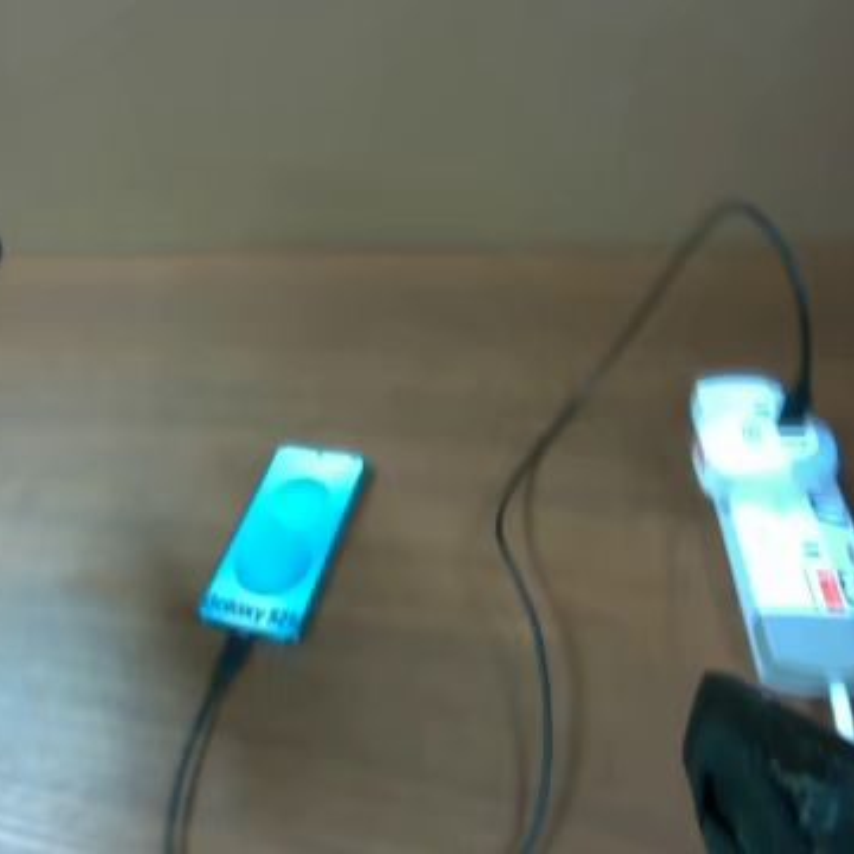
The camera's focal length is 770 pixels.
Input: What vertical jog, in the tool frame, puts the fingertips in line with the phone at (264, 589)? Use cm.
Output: 21.8 centimeters down
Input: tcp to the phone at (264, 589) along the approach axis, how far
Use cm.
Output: 31.8 centimeters
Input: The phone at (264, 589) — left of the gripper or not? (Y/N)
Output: Y
